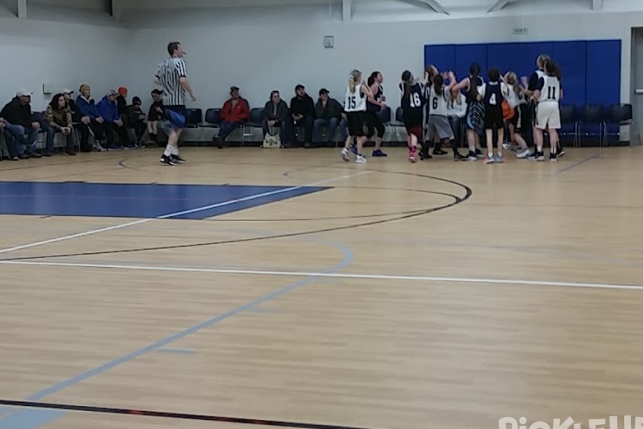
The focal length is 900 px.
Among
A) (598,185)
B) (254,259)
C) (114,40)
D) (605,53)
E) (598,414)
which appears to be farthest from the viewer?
(114,40)

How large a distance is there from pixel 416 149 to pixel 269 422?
1123cm

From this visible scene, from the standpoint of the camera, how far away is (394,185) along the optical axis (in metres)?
10.4

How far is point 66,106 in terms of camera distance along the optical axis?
17577 mm

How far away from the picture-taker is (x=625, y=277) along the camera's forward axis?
510 centimetres

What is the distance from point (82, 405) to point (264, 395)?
0.62 metres

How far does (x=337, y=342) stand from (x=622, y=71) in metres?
15.2

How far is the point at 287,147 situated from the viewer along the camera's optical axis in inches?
751

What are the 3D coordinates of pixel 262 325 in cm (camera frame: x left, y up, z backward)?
(27, -51, -414)

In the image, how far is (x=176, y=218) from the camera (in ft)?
26.0

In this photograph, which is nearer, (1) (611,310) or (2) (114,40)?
(1) (611,310)

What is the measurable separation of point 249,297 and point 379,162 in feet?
30.9

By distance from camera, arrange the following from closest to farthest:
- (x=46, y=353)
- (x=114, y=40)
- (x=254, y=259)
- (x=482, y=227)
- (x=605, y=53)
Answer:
(x=46, y=353) < (x=254, y=259) < (x=482, y=227) < (x=605, y=53) < (x=114, y=40)

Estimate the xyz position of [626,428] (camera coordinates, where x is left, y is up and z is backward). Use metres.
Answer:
(-0.93, -0.65, -2.77)

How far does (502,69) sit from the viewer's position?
59.6 ft

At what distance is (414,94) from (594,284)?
8958 mm

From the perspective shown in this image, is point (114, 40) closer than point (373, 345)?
No

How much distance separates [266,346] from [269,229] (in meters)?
3.45

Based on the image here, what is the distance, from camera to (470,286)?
495 centimetres

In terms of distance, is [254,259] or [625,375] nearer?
[625,375]

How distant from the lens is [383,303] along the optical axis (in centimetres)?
456

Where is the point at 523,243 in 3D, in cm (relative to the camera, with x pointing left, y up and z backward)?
(-141, -20, -629)

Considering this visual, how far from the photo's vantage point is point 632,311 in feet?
14.1
